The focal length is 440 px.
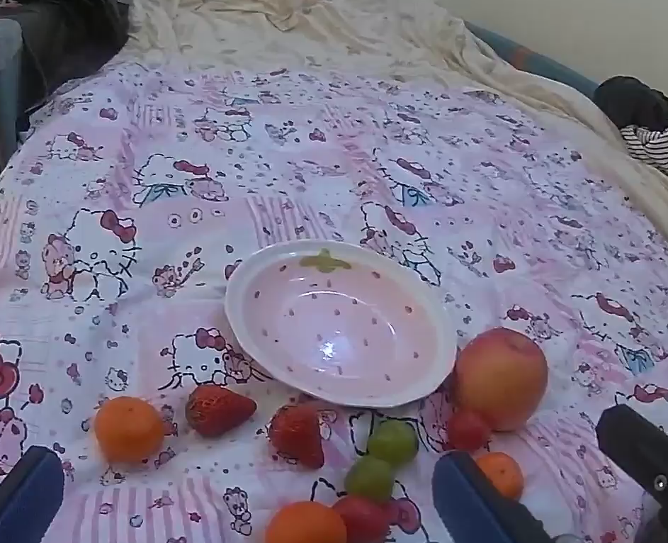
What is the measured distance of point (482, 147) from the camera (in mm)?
797

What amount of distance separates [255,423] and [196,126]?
49.0 centimetres

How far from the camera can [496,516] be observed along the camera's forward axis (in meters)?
0.077

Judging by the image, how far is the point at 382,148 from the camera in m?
0.674

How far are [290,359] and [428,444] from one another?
12.8 centimetres

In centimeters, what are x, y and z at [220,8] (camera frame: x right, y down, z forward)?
(-34.8, -95.8, 132.7)

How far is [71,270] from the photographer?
1.076 ft

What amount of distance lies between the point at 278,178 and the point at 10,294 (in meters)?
0.345

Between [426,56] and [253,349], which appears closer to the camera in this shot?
[253,349]

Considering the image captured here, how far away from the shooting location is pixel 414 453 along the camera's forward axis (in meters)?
0.273

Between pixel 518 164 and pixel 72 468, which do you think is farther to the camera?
pixel 518 164

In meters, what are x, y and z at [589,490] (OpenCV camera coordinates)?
(0.218, 0.162, 0.278)

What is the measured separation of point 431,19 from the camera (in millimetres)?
1449

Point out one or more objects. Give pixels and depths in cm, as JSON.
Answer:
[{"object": "apple", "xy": [501, 377], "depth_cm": 30.5}, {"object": "pink Hello Kitty sheet", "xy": [314, 192], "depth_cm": 54.2}, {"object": "pink strawberry-pattern plate", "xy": [427, 327], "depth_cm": 39.8}]

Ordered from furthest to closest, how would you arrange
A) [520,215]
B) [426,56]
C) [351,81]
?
[426,56], [351,81], [520,215]

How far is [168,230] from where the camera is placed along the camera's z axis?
41.5 centimetres

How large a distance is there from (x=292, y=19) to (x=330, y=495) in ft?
5.061

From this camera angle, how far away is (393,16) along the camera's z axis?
4.876 feet
